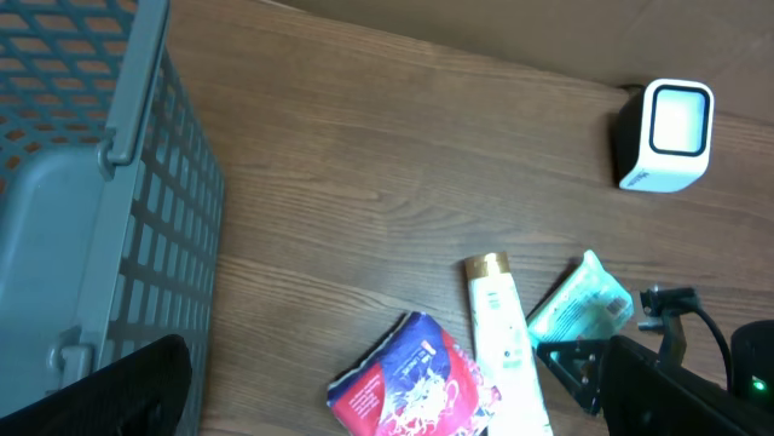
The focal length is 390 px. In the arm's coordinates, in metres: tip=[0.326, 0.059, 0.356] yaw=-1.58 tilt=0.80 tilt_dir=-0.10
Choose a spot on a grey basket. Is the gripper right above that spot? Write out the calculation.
Grey basket: at (111, 176)
Going straight down, the gripper lands at: (358, 356)
Offset right in the image ≈ -0.139 m
Offset up in the image ≈ 0.089 m
Image right, in the arm's axes = (cos(yaw), sin(yaw)) = (cos(-1.58), sin(-1.58)) = (-0.009, -1.000)
Image up, in the arm's axes = (-sin(yaw), cos(yaw)) = (1.000, -0.009)
Move = offset right * image right + offset up * image up = -0.139 * (-0.009, -1.000) + 0.089 * (1.000, -0.009) = (0.090, 0.138) m
New position = tip + move = (0.326, 0.059) + (0.090, 0.138) = (0.416, 0.197) m
Distance to move = sqrt(0.090^2 + 0.138^2) = 0.165 m
Lined up (within 0.02 m)? 0.165 >= 0.02, so no
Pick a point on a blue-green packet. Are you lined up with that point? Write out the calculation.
Blue-green packet: at (587, 310)
Going straight down, the gripper lands at: (358, 356)
Offset right in the image ≈ 0.262 m
Offset up in the image ≈ 0.051 m
Image right, in the arm's axes = (cos(yaw), sin(yaw)) = (cos(-1.58), sin(-1.58)) = (-0.009, -1.000)
Image up, in the arm's axes = (-sin(yaw), cos(yaw)) = (1.000, -0.009)
Move = offset right * image right + offset up * image up = 0.262 * (-0.009, -1.000) + 0.051 * (1.000, -0.009) = (0.049, -0.262) m
New position = tip + move = (0.326, 0.059) + (0.049, -0.262) = (0.375, -0.203) m
Distance to move = sqrt(0.049^2 + (-0.262)^2) = 0.267 m
Lined up (within 0.02 m)? 0.267 >= 0.02, so no
